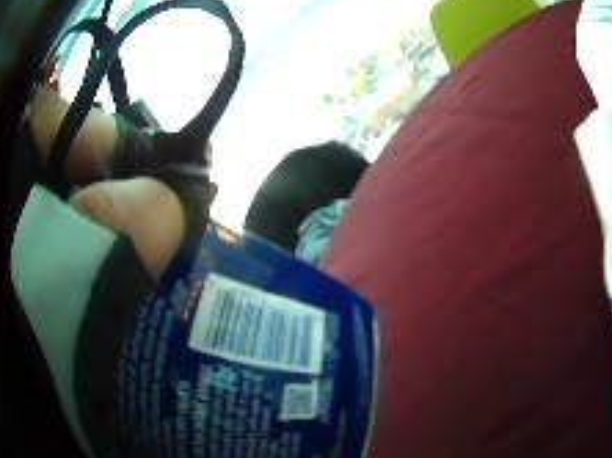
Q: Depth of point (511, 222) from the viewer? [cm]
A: 9.1 centimetres
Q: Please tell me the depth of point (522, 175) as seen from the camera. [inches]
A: 3.5 inches
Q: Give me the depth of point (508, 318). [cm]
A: 7.4 centimetres
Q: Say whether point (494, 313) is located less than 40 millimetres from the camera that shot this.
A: no
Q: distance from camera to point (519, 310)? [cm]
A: 7.0 centimetres
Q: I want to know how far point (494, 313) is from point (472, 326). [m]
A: 0.014 metres
